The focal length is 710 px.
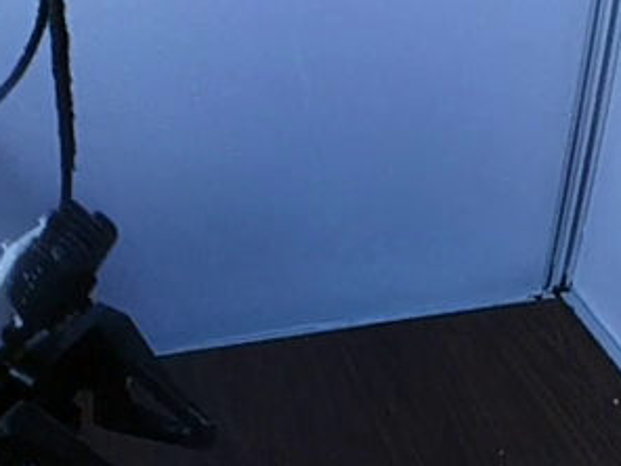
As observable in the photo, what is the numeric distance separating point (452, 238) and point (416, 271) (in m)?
0.062

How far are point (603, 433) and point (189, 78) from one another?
561mm

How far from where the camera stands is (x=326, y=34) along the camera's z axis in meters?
0.722

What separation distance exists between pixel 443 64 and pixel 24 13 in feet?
1.453

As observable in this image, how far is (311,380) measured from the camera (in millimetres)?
762

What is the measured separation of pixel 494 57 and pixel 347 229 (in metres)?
0.262

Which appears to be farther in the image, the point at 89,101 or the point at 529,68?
the point at 529,68

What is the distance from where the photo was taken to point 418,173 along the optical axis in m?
0.825

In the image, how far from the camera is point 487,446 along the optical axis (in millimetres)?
665

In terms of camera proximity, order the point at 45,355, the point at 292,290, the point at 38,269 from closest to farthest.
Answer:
the point at 38,269 → the point at 45,355 → the point at 292,290

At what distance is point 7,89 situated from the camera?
2.220 ft

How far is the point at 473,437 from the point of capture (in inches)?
26.64

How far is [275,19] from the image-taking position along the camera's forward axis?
0.704 m

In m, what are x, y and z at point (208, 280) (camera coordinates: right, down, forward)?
(-0.120, 0.053, 0.833)

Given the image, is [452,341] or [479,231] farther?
[479,231]

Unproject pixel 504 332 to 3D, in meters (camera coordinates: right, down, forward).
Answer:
(0.232, 0.119, 0.825)

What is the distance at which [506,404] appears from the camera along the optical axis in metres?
0.716

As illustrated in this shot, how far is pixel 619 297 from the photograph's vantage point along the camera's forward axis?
802mm

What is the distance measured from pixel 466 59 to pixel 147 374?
55.9 cm

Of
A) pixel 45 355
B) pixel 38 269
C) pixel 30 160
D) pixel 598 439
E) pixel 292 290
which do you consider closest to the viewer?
pixel 38 269

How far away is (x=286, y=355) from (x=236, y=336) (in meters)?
0.105

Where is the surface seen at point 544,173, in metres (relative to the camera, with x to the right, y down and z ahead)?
(0.291, -0.079, 0.862)
